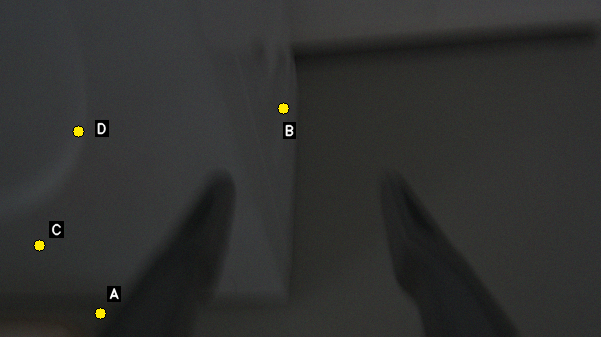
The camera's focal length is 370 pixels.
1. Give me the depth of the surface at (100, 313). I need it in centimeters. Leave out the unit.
50.6
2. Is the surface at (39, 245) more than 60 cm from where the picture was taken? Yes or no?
no
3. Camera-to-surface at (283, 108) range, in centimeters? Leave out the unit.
56.1
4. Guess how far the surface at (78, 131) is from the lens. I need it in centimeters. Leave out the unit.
26.7
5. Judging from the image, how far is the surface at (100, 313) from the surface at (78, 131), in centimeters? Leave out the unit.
34.9
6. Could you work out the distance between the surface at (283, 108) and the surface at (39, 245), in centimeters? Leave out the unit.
35.2
